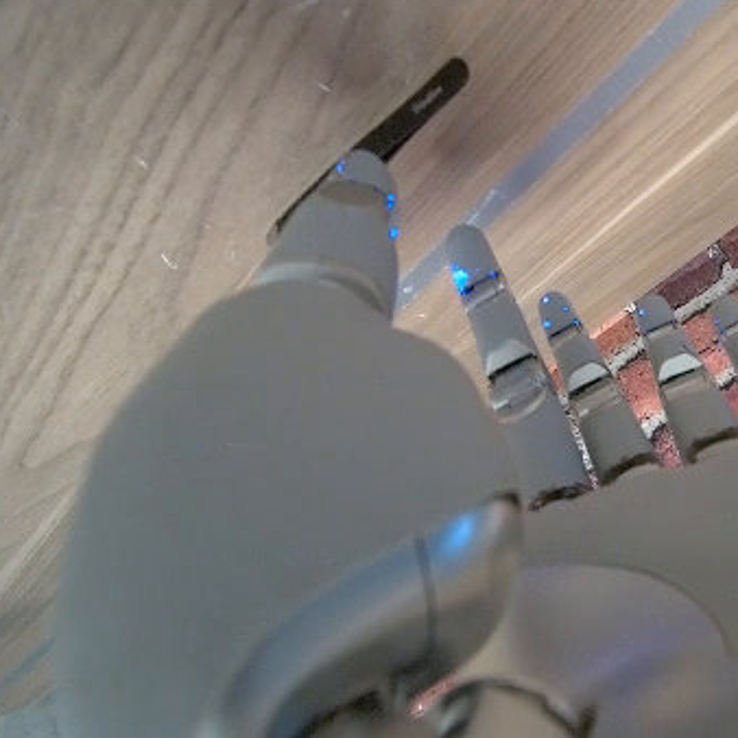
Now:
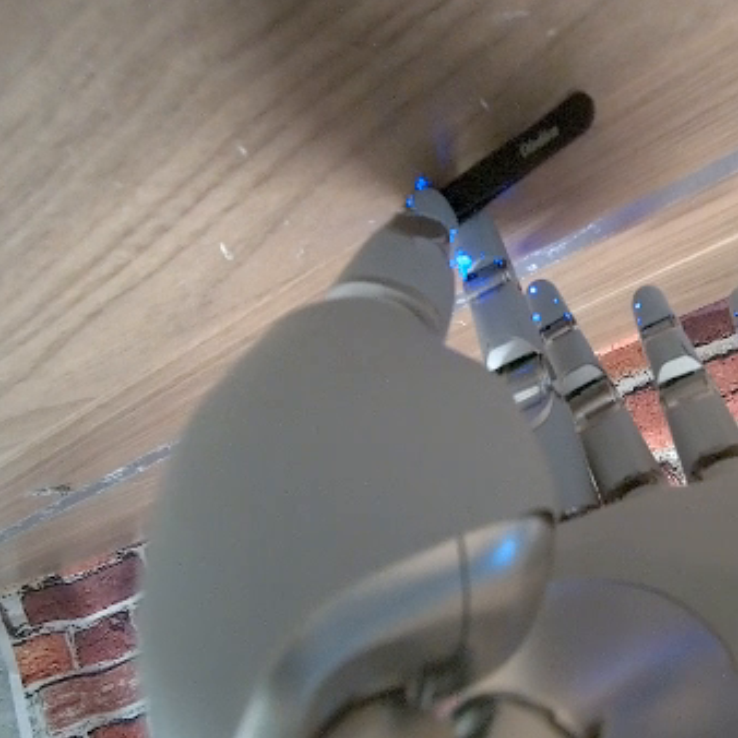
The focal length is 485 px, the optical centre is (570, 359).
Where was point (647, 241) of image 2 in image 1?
[564, 200]
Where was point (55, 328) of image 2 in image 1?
[59, 356]
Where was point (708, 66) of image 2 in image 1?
[510, 14]
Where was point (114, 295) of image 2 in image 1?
[94, 317]
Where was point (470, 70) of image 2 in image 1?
[295, 59]
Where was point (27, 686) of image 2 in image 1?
out of view
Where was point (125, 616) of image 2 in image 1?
hidden
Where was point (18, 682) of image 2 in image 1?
out of view
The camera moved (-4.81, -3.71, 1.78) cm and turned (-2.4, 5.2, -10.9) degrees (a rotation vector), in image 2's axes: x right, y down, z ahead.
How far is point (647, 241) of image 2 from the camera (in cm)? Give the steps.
Same point in image 1: (564, 200)
Lens distortion: small, but non-square pixels can throw off triangulation
Depth by eye ~ 23.6 cm
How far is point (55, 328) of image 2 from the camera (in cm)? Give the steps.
Same point in image 1: (59, 356)
Lens distortion: small
Without the rotation = (59, 356) rotated by (2.4, -5.2, 10.9) degrees = (-34, 222)
Parallax in y = 222 - 328 = -106 px
Pixels from centre = 222 - 359 = -137 px
Depth = (focal length * move down - pixels from centre * move ahead) / parallax = (485 * (-3.71) - (-137) * 1.78) / (-106) = (-1799.35 - (-243.86)) / (-106) = -1555.49 / (-106) = 14.7 cm
